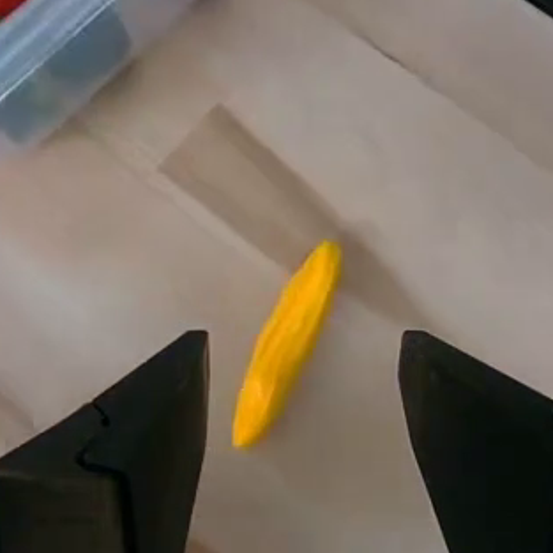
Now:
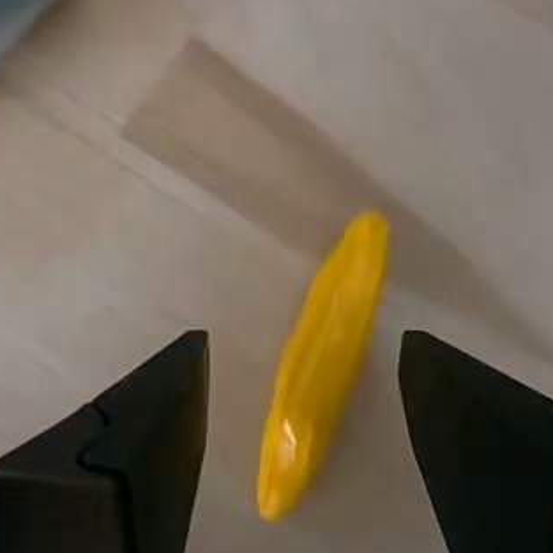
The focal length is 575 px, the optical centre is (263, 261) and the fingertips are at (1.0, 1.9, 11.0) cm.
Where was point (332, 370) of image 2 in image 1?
[290, 346]
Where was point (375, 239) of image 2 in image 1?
[330, 259]
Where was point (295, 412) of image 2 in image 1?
[262, 374]
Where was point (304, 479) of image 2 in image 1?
[267, 418]
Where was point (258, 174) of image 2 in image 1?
[253, 206]
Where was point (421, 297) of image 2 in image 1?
[360, 302]
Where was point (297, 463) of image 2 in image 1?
[261, 408]
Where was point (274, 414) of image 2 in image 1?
[249, 375]
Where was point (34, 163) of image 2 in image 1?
[96, 186]
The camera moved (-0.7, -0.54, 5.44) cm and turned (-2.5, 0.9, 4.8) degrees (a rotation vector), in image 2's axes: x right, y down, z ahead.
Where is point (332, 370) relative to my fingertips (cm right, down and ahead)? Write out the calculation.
In image 1: (290, 346)
Lens distortion: small
With the camera's turn undone = (290, 346) rotated by (2.5, -0.9, -4.8) degrees = (287, 318)
Parallax in y = 318 - 370 = -52 px
Pixels from centre = 318 - 261 = 57 px
Depth = (focal length * move down - pixels from centre * move ahead) / parallax = (575 * (-0.54) - 57 * 5.44) / (-52) = (-310.5 - 310.08) / (-52) = -620.58 / (-52) = 11.9 cm
Right of the camera = (x - centre x) * depth / focal length = (332 - 263) * 11.9 / 575 = 1.4 cm
Down from the camera = (y - centre y) * depth / focal length = (370 - 261) * 11.9 / 575 = 2.3 cm
From the fingertips = (right, down, depth) - fingertips = (1.4, 2.3, 11.9) - (1.0, 1.9, 11.0) = (0.4, 0.4, 0.9) cm
Between the fingers? maybe
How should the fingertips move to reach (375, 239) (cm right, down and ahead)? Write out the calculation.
In image 1: (330, 259)
Lens distortion: small
With the camera's turn undone = (330, 259) rotated by (2.5, -0.9, -4.8) degrees = (319, 229)
Parallax in x = 319 - 375 = -56 px
Pixels from centre = 319 - 263 = 56 px
Depth = (focal length * move right - pixels from centre * move ahead) / parallax = (575 * (-0.7) - 56 * 5.44) / (-56) = (-402.5 - 304.64) / (-56) = -707.14 / (-56) = 12.6 cm
Right of the camera = (x - centre x) * depth / focal length = (375 - 263) * 12.6 / 575 = 2.5 cm
Down from the camera = (y - centre y) * depth / focal length = (239 - 261) * 12.6 / 575 = -0.5 cm
From the fingertips = (right, down, depth) - fingertips = (2.5, -0.5, 12.6) - (1.0, 1.9, 11.0) = (1.5, -2.4, 1.6) cm
Between the fingers? no
